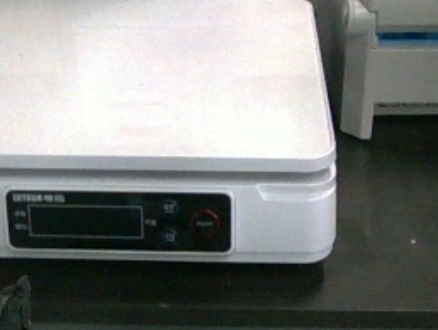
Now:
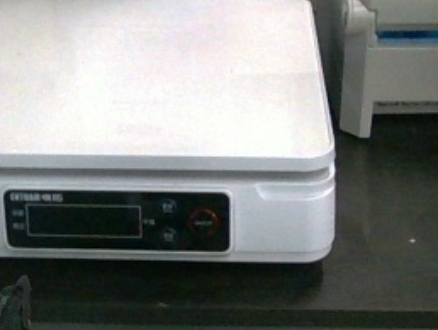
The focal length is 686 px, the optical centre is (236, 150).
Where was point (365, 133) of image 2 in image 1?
[366, 135]
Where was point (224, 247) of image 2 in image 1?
[226, 248]
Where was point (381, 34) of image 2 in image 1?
[382, 36]
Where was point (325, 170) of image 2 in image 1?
[326, 172]
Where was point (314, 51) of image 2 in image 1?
[315, 53]
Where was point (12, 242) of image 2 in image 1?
[14, 242]
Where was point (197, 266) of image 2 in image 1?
[199, 266]
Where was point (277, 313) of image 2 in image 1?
[278, 314]
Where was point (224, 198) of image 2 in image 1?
[226, 198]
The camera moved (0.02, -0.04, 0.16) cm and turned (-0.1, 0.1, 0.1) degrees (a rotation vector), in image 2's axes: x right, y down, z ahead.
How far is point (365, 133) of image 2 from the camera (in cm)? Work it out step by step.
Match in image 1: (366, 135)
Lens distortion: small
Without the rotation = (366, 135) rotated by (0.1, -0.1, -0.1) degrees = (365, 134)
Parallax in y = 134 - 133 = 1 px, too small to triangulate
Depth ≈ 58.5 cm
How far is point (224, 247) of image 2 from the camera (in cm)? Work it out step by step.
Match in image 1: (226, 248)
Lens distortion: small
Without the rotation = (226, 248) rotated by (0.1, -0.1, -0.1) degrees = (225, 247)
Parallax in x = 225 - 224 = 1 px, too small to triangulate
Depth ≈ 40.2 cm
